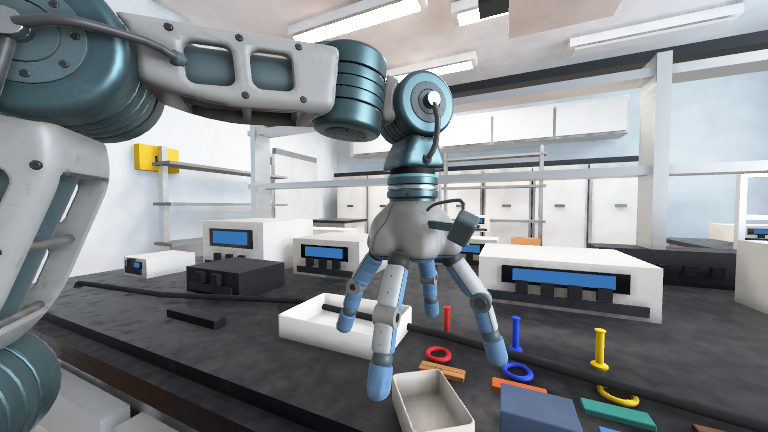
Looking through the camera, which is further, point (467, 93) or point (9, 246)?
point (467, 93)

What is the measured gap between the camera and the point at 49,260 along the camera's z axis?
220 millimetres

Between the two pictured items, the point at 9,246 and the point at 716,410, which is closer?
the point at 9,246

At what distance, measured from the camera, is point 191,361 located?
0.596 m

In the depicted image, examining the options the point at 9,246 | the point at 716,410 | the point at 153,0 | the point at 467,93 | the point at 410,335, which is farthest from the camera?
the point at 153,0

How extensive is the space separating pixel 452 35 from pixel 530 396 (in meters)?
3.920

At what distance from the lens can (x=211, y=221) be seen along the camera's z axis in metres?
1.493

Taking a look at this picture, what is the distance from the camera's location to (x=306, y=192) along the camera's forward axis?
15.950ft

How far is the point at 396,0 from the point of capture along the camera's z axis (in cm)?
263.9

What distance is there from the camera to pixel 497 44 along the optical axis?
3.557 metres

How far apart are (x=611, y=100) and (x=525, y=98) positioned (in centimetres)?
321.3

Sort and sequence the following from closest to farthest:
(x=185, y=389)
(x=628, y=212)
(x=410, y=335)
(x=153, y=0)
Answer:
(x=185, y=389) → (x=410, y=335) → (x=153, y=0) → (x=628, y=212)

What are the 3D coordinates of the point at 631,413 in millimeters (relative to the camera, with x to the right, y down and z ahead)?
(392, 313, 433)

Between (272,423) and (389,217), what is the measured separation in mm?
433

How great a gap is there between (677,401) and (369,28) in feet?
12.538

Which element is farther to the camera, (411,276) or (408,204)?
(411,276)

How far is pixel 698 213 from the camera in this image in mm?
3639

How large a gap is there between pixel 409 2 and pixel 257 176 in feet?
7.145

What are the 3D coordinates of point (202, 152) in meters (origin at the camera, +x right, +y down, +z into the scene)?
(-2.182, -0.764, 3.282)

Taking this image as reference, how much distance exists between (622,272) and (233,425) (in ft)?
3.451

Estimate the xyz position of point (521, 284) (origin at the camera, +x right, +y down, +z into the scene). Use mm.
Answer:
(459, 228, 910)

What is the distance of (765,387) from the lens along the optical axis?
0.510m

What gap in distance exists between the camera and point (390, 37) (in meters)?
3.409
